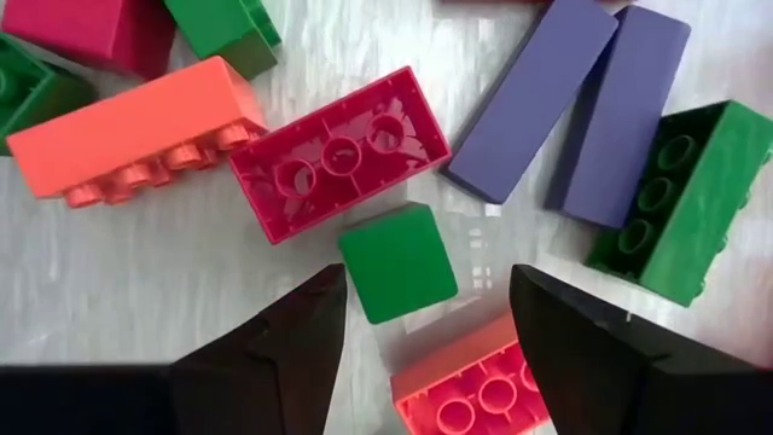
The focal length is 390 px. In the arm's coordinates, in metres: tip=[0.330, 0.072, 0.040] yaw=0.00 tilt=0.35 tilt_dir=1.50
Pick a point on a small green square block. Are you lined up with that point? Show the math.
Small green square block: pixel (397, 262)
Where the gripper would land: (421, 277)
Gap right in the image ~ -0.008 m
Gap up in the image ~ 0.005 m
Image right, in the arm's axes = (cos(yaw), sin(yaw)) = (cos(0.00), sin(0.00)) = (1.000, 0.000)
Image up, in the arm's axes = (-sin(yaw), cos(yaw)) = (0.000, 1.000)
Move = gap right * image right + gap up * image up = -0.008 * (1.000, 0.000) + 0.005 * (0.000, 1.000) = (-0.008, 0.005) m
New position = tip + move = (0.330, 0.072) + (-0.008, 0.005) = (0.322, 0.077) m
Length of the move = sqrt((-0.008)**2 + 0.005**2) = 0.009 m
Lined up (within 0.02 m)? 0.009 < 0.02, so yes
